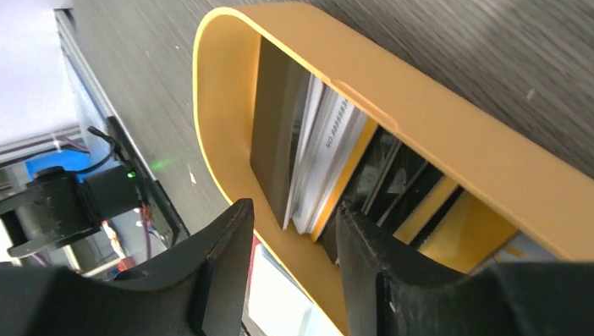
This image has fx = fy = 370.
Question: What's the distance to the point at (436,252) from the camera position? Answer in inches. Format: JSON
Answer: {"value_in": 5.1}

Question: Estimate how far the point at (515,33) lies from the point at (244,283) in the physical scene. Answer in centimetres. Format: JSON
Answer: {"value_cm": 11.3}

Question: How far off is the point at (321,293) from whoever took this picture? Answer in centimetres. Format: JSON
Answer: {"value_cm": 16.4}

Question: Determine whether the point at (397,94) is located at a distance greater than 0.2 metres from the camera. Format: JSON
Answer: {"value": false}

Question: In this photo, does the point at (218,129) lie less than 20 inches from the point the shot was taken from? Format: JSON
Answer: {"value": true}

